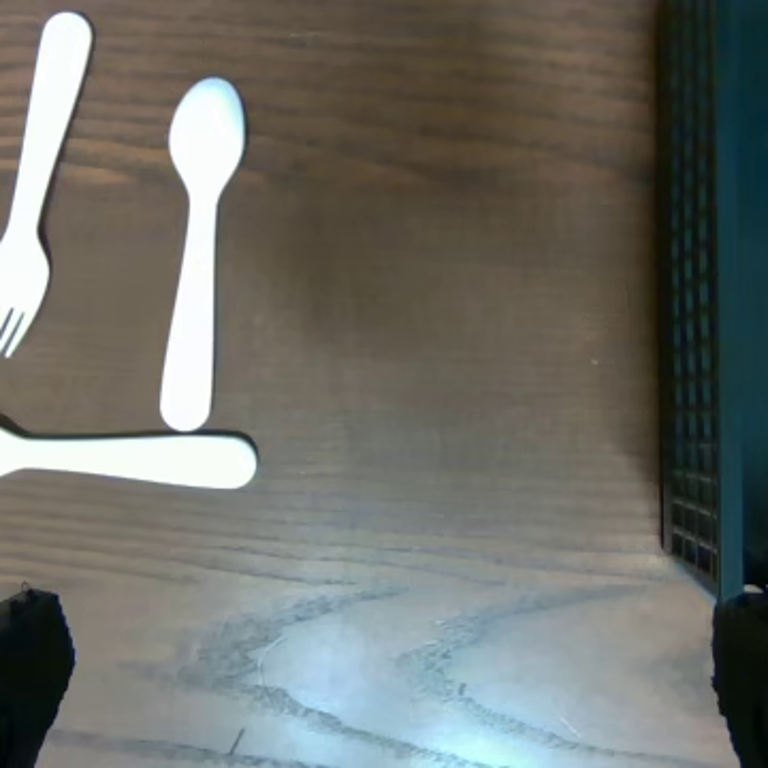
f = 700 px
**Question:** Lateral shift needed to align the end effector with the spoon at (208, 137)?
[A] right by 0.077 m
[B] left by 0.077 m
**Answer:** B

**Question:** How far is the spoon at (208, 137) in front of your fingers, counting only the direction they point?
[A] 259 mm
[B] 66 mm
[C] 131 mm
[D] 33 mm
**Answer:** A

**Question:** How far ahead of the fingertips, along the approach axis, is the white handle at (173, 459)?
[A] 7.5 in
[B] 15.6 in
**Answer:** A

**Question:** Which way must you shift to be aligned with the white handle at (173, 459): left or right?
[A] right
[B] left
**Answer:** B

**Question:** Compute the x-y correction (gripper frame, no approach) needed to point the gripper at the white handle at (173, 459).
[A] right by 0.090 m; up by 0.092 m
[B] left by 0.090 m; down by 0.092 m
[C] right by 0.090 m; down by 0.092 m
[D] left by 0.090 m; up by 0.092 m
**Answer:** B

